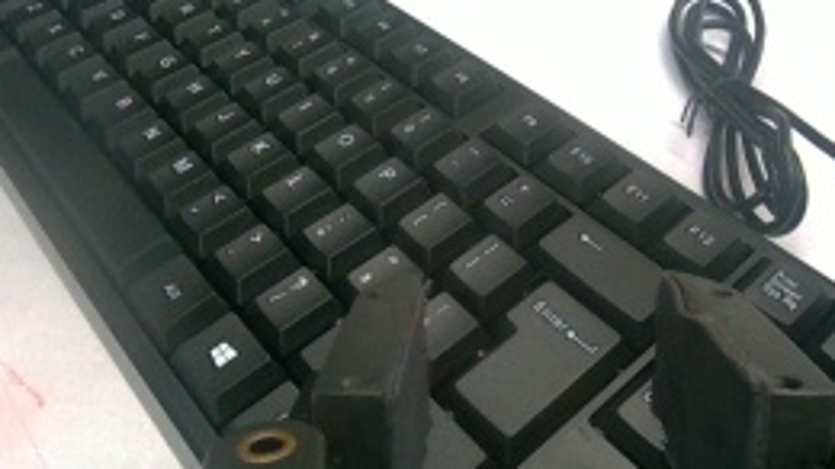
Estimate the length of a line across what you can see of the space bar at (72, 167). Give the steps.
Real span ~ 1.6 cm
Edge pixels: (49, 185), (98, 148)
Apparent span = sqrt((98 - 49)**2 + (185 - 148)**2) = 61 px
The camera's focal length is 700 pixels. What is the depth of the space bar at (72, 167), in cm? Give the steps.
Distance = focal length * real span / apparent span = 700 * 1.6 / 61 = 18.4 cm
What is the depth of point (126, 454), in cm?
15.7
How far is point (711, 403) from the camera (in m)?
0.081
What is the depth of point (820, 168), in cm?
20.7
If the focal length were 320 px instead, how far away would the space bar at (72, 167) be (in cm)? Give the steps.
Distance = focal length * real span / apparent span = 320 * 1.6 / 61 = 8.4 cm
